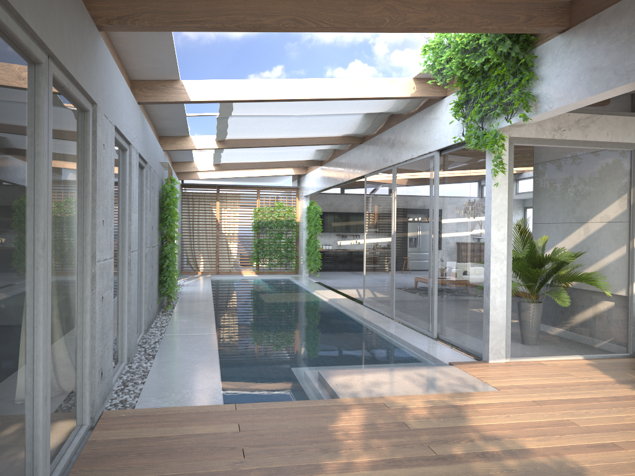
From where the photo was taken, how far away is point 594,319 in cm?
677

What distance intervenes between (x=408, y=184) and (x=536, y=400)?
15.5 ft

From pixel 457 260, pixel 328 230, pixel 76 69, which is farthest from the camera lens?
pixel 328 230

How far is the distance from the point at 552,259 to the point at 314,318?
4704mm

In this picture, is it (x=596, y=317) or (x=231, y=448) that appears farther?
(x=596, y=317)

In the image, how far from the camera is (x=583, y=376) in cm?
586

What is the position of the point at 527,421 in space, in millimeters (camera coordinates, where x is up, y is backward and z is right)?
(-1480, -4442, 1696)

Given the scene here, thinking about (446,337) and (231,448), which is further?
(446,337)

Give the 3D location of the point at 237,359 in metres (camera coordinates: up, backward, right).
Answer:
(-1.51, -6.81, -0.99)

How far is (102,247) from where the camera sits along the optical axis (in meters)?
4.50

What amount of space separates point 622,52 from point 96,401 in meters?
5.00

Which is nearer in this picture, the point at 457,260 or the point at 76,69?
the point at 76,69

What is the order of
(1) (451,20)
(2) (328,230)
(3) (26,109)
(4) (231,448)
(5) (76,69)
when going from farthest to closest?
(2) (328,230) > (1) (451,20) > (4) (231,448) > (5) (76,69) > (3) (26,109)

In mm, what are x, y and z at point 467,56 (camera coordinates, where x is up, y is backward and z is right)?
(1972, -5960, 1623)

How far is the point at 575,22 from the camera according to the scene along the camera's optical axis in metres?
4.99

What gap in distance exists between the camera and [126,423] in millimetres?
4275

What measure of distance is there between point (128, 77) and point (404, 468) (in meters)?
5.39

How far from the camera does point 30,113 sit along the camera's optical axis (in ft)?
9.36

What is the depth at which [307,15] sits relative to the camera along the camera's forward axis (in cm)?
459

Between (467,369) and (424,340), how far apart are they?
177 cm

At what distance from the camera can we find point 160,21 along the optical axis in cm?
436

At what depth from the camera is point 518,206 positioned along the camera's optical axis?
6539mm

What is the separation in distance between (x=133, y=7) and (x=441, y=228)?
5172 mm
